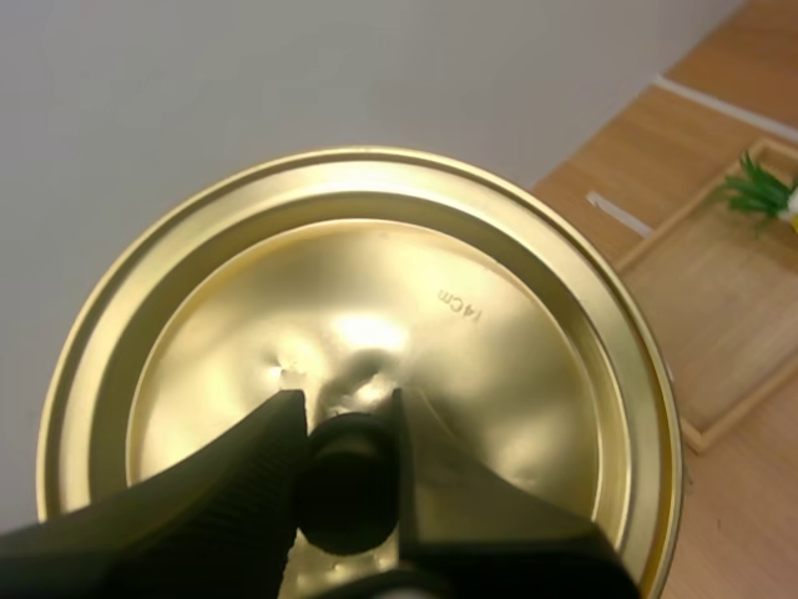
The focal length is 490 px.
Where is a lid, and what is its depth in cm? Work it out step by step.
Location: (347, 275)
Edge pixels: (79, 315), (669, 391)
Size in pixels = √((669 - 79)² + (391 - 315)²) = 595 px
Physical size ≈ 15.7 cm
Distance = focal length × physical size / size in pixels = 490 × 15.7 / 595 = 12.9 cm
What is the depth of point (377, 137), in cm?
40.4
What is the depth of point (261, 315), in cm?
13.8
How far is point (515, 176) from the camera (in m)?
0.535
